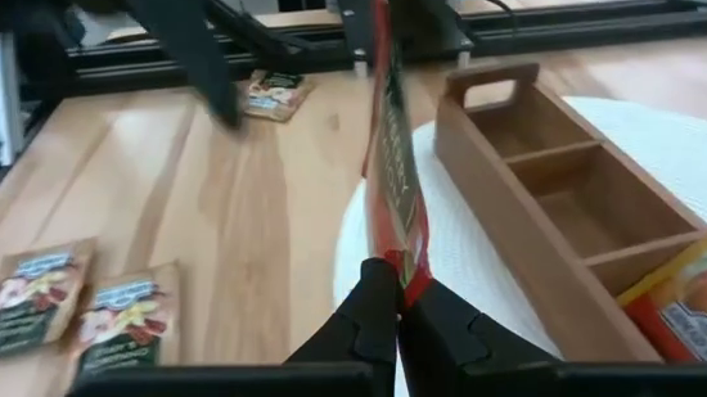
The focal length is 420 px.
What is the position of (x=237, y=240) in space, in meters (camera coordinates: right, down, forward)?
(-0.077, 0.028, 0.274)

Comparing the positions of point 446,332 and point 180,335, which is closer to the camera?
point 446,332

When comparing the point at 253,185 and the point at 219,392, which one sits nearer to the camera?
the point at 219,392

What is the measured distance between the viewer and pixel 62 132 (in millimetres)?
378

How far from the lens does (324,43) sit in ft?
1.453

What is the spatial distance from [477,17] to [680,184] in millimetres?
276

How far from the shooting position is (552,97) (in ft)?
0.928

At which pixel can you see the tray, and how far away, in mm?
[558,202], 270 mm

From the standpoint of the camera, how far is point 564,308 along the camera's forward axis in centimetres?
19.7

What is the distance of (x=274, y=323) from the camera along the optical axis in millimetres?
229

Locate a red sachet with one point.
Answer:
(390, 163)

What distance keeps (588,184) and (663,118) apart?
0.158 metres

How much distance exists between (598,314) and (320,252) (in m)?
0.154

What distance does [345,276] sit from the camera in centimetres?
24.8

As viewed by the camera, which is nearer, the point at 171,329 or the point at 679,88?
the point at 171,329

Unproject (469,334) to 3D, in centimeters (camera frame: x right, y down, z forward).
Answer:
(1.9, 2.2, 6.6)

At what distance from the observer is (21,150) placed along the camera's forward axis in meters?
0.358

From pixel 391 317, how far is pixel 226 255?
212mm

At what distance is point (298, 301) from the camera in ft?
0.783
